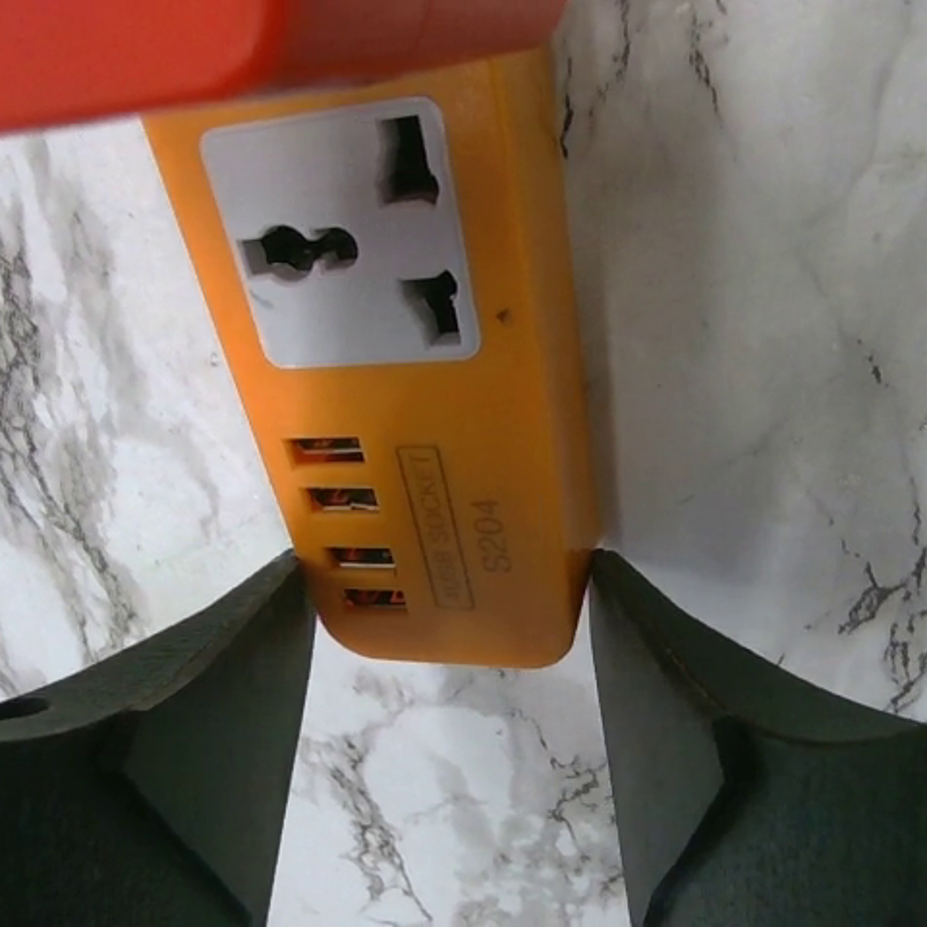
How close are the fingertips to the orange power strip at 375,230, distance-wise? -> ~71 millimetres
